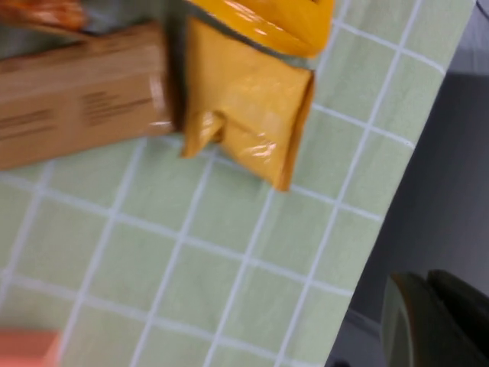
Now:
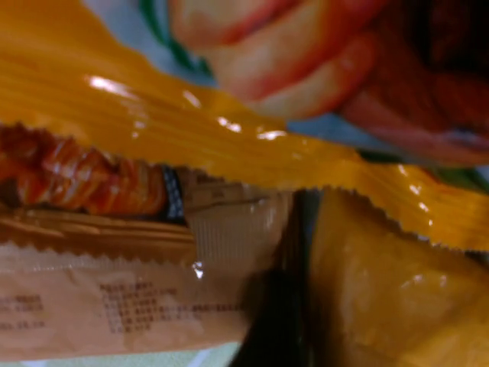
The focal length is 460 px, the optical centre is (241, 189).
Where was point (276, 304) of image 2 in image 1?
on the gripper
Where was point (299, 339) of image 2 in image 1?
on the gripper
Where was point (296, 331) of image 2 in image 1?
on the gripper
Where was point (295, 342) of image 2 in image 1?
on the gripper
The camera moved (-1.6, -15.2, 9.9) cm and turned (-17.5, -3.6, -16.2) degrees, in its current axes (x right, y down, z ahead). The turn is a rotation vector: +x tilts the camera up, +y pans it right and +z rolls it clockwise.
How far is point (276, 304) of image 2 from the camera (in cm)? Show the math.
Match in image 1: it moves with the camera, so can't triangulate
Depth by eye ≈ 9.2 cm
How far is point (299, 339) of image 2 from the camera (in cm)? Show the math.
Match in image 1: it moves with the camera, so can't triangulate
Depth by eye ≈ 8.1 cm
